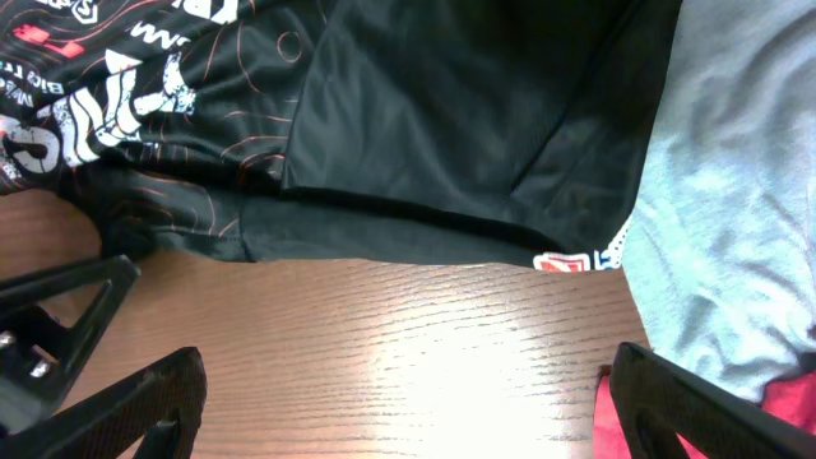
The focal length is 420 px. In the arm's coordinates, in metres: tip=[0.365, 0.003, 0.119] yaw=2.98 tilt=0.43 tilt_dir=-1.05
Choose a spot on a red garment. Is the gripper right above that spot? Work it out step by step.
Red garment: pixel (788, 403)
Spot straight below the gripper: (474, 271)
Error right in the image ≈ 0.136 m
Error up in the image ≈ -0.047 m
Image right, in the arm's axes = (cos(yaw), sin(yaw)) = (cos(2.98), sin(2.98)) = (-0.987, 0.161)
Image up, in the arm's axes = (-sin(yaw), cos(yaw)) = (-0.161, -0.987)
Move = error right × image right + error up × image up = 0.136 × (-0.987, 0.161) + (-0.047) × (-0.161, -0.987) = (-0.127, 0.068) m
Target = tip + move = (0.365, 0.003) + (-0.127, 0.068) = (0.238, 0.071) m
Distance to move = √((-0.127)² + 0.068²) = 0.144 m
Lined up (within 0.02 m)? 0.144 ≥ 0.02, so no
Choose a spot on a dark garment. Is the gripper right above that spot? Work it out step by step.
Dark garment: pixel (415, 131)
Spot straight below the gripper: (474, 271)
Error right in the image ≈ -0.032 m
Error up in the image ≈ 0.073 m
Image right, in the arm's axes = (cos(yaw), sin(yaw)) = (cos(2.98), sin(2.98)) = (-0.987, 0.161)
Image up, in the arm's axes = (-sin(yaw), cos(yaw)) = (-0.161, -0.987)
Move = error right × image right + error up × image up = -0.032 × (-0.987, 0.161) + 0.073 × (-0.161, -0.987) = (0.020, -0.077) m
Target = tip + move = (0.365, 0.003) + (0.020, -0.077) = (0.385, -0.074) m
Distance to move = √(0.020² + (-0.077)²) = 0.080 m
Lined up (within 0.02 m)? 0.080 ≥ 0.02, so no
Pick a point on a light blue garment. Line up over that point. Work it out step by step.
Light blue garment: pixel (721, 250)
Spot straight below the gripper: (474, 271)
Error right in the image ≈ 0.111 m
Error up in the image ≈ 0.016 m
Image right, in the arm's axes = (cos(yaw), sin(yaw)) = (cos(2.98), sin(2.98)) = (-0.987, 0.161)
Image up, in the arm's axes = (-sin(yaw), cos(yaw)) = (-0.161, -0.987)
Move = error right × image right + error up × image up = 0.111 × (-0.987, 0.161) + 0.016 × (-0.161, -0.987) = (-0.112, 0.002) m
Target = tip + move = (0.365, 0.003) + (-0.112, 0.002) = (0.253, 0.005) m
Distance to move = √((-0.112)² + 0.002²) = 0.112 m
Lined up to begin with (within 0.02 m)? 0.112 ≥ 0.02, so no
